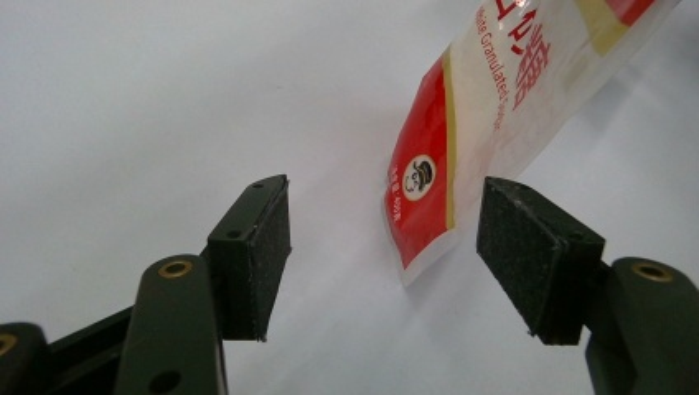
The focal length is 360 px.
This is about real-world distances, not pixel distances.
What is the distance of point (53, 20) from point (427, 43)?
25.4 cm

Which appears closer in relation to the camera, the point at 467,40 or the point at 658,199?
the point at 467,40

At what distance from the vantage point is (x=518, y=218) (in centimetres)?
8.5

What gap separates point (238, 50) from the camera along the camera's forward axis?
24.0 centimetres

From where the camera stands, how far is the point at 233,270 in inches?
2.94

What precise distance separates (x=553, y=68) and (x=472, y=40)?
4.8 cm

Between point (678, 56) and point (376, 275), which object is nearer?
point (376, 275)

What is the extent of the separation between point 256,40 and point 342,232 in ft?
0.501

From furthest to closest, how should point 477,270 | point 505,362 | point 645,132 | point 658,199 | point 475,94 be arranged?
point 645,132 > point 658,199 > point 477,270 > point 505,362 > point 475,94

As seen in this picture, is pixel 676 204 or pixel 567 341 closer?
pixel 567 341

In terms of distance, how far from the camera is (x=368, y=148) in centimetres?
22.2

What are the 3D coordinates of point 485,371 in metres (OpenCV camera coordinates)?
(0.066, 0.084, 0.172)

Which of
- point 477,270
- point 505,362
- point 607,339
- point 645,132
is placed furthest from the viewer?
point 645,132

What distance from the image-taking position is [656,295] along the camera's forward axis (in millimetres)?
61

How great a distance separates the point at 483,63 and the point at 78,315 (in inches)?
7.86

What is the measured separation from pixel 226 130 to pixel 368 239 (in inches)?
4.04

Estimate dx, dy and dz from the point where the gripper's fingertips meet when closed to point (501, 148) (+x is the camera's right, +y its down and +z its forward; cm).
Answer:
(4.4, -1.9, 1.4)

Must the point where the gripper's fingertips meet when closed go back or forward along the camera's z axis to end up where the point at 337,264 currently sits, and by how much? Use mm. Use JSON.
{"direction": "forward", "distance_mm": 71}

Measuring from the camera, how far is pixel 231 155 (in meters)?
0.199

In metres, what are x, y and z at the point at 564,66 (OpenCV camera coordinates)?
(0.069, -0.042, 0.114)

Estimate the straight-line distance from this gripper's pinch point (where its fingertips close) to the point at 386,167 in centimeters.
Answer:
11.0

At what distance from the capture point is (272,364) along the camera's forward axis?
154 mm

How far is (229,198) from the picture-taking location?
0.613 feet

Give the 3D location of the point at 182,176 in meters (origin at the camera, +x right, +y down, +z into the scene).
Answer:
(-0.088, -0.011, 0.187)

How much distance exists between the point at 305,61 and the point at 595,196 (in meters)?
0.220

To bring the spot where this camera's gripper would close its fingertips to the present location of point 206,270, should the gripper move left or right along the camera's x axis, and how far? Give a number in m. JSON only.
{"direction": "left", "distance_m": 0.038}

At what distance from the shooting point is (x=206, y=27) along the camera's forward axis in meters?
0.244
